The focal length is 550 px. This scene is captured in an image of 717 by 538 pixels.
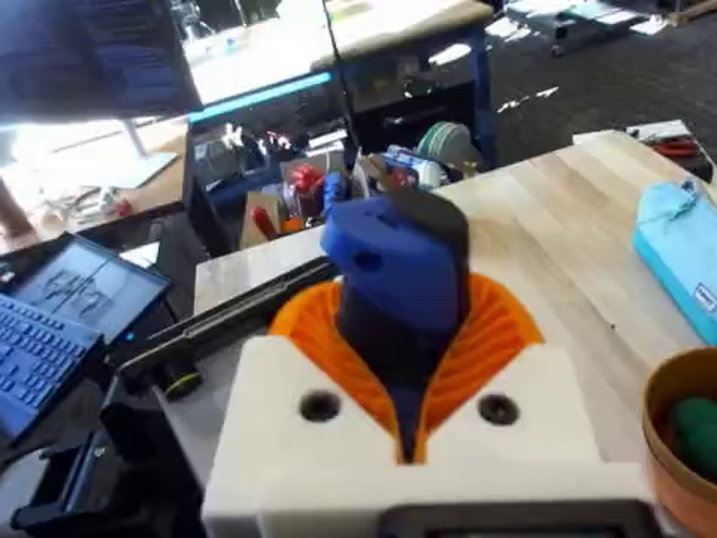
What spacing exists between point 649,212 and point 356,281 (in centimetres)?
70.5

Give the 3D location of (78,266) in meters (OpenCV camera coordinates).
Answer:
(-0.524, -0.005, 1.059)

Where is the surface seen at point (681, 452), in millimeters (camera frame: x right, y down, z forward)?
(285, 162, 467)

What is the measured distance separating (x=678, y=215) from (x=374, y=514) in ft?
2.39

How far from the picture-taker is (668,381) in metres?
0.49

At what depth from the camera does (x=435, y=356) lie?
0.550ft

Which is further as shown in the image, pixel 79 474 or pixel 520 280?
pixel 520 280

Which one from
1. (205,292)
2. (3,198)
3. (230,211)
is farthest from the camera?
(230,211)

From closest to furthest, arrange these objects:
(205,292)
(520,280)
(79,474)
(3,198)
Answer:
(79,474) < (520,280) < (205,292) < (3,198)

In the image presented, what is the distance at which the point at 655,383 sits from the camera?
48.0 centimetres

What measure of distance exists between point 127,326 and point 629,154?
94.3 centimetres

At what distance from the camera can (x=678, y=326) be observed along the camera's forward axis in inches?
25.53

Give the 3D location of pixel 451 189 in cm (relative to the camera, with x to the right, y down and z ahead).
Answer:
(17.9, -15.4, 103.6)

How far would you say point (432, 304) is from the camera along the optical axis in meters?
0.16

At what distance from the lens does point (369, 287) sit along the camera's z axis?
0.16 metres

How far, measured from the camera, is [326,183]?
1.43 m

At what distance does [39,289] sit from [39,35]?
824 millimetres

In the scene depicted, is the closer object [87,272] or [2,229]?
[87,272]

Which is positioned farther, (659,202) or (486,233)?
(486,233)

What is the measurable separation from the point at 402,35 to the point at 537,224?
8.096 ft

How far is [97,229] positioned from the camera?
1625mm

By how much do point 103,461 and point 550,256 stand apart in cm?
65.4

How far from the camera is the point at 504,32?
17.784 feet
